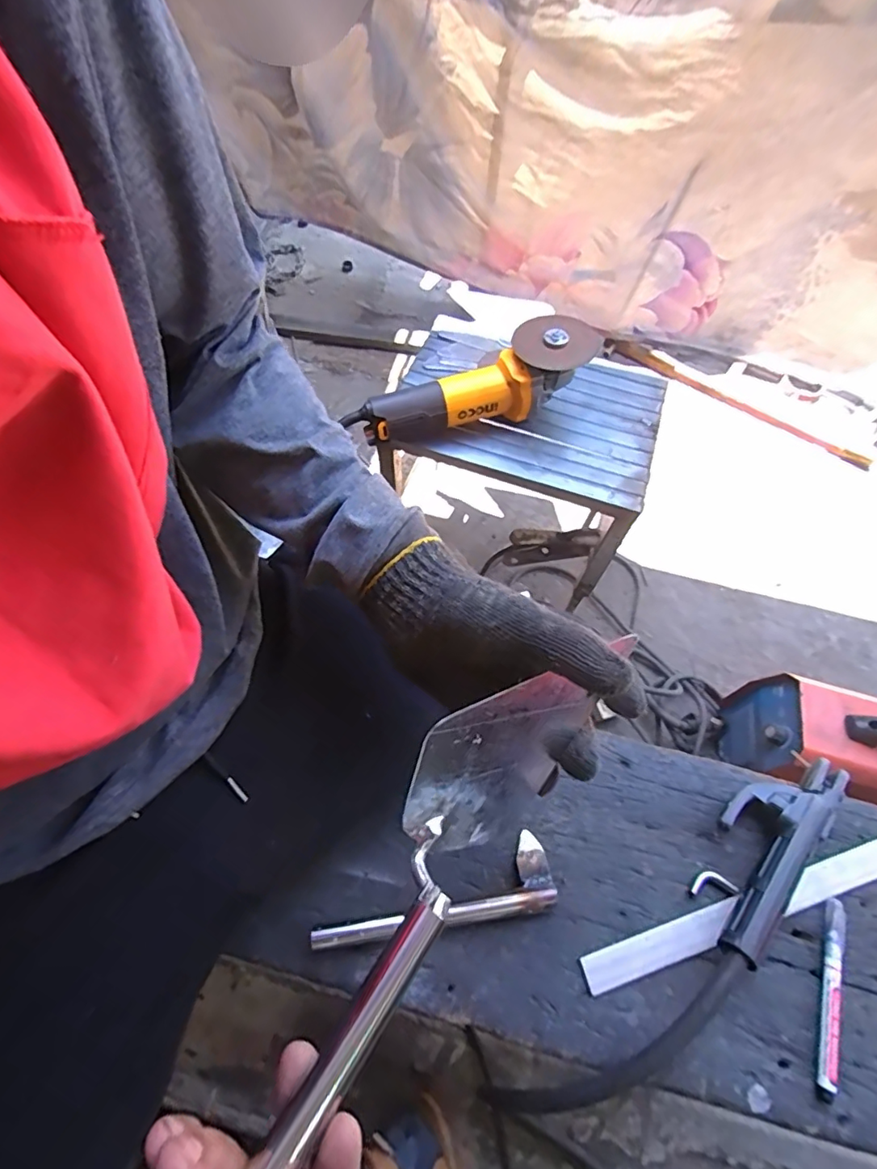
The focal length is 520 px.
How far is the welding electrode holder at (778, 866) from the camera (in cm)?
43.7
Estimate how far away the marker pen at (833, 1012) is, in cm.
40.6
